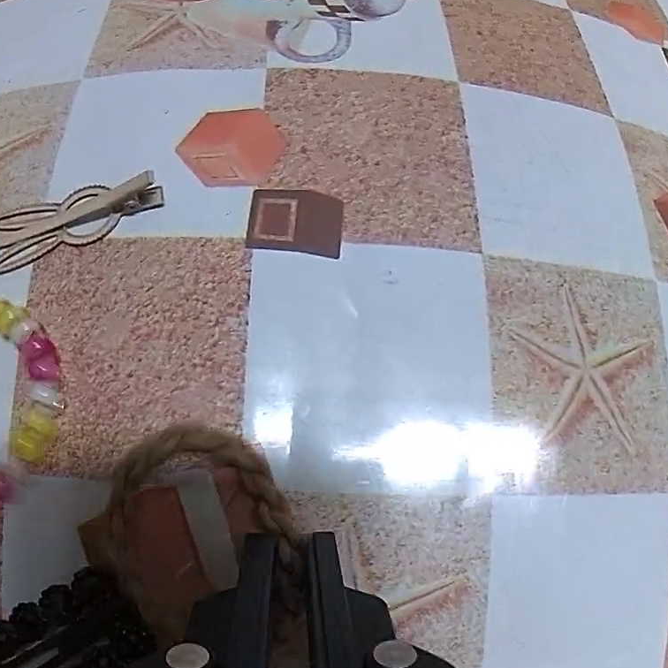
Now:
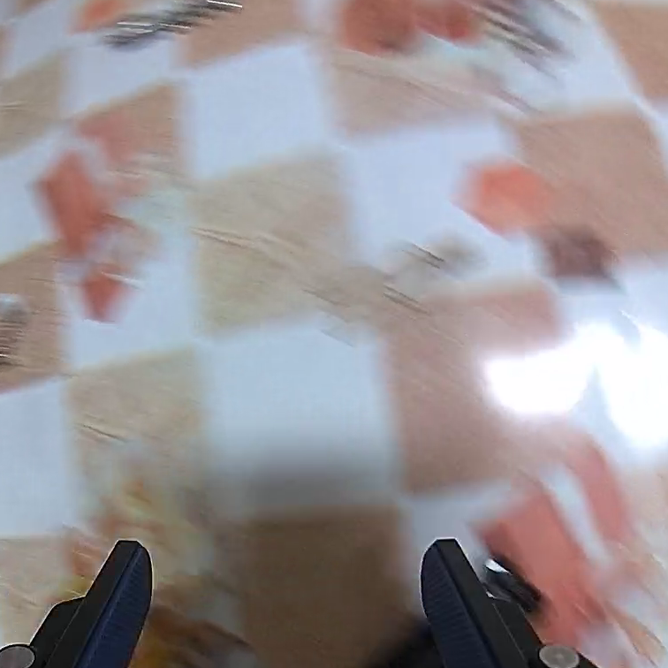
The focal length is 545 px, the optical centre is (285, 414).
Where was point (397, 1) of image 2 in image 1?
out of view
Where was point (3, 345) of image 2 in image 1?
out of view
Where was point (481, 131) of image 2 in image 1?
[235, 78]
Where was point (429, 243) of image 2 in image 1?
[123, 185]
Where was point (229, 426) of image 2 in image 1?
out of view
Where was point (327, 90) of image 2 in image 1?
[101, 28]
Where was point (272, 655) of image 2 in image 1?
out of view
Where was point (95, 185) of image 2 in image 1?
out of view
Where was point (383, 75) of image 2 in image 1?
[163, 18]
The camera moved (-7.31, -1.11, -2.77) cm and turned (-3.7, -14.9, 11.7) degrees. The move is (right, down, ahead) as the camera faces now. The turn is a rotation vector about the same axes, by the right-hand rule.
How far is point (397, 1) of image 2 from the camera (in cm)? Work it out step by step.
Match in image 1: out of view, so can't triangulate
Depth by eye ≈ 18.6 cm
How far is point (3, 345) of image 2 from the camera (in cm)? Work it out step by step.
Match in image 1: out of view, so can't triangulate
Depth by eye ≈ 22.7 cm
